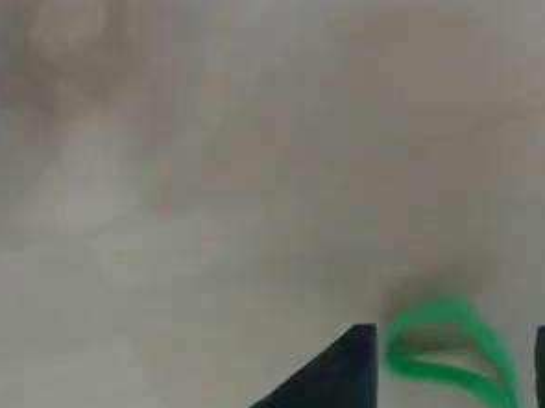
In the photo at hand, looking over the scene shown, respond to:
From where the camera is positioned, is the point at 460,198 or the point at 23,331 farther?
the point at 23,331

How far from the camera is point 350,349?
0.299 feet

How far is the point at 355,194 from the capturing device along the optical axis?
111mm

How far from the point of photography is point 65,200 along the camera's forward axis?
0.121m

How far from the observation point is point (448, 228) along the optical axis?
109 mm

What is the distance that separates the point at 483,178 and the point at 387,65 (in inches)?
1.05

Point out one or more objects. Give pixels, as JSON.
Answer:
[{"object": "green band", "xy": [499, 394]}]

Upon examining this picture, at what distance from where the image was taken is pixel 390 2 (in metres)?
0.101

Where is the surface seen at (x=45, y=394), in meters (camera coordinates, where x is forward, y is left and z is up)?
(0.135, 0.047, -0.041)

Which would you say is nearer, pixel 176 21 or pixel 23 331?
pixel 176 21

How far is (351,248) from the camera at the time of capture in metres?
0.114

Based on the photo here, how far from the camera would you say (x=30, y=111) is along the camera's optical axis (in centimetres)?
11.7

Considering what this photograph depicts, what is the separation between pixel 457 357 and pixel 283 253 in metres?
0.041

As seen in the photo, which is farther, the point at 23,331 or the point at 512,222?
the point at 23,331

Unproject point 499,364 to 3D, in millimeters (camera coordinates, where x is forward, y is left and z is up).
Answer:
(114, -46, -33)

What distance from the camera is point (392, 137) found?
0.107 meters

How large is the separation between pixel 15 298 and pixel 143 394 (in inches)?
1.25
